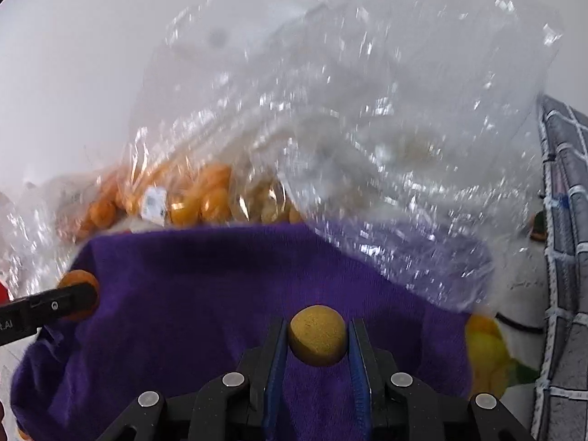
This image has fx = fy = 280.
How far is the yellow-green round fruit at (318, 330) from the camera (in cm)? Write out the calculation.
Actual size ≈ 2.6 cm
Opposite edges: (318, 305), (318, 366)
Size in the image = 366 - 305 = 61 px
Depth = focal length * actual size / size in the image = 280 * 2.6 / 61 = 11.9 cm
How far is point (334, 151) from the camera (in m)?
0.19
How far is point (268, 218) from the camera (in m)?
0.21
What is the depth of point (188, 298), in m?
0.20
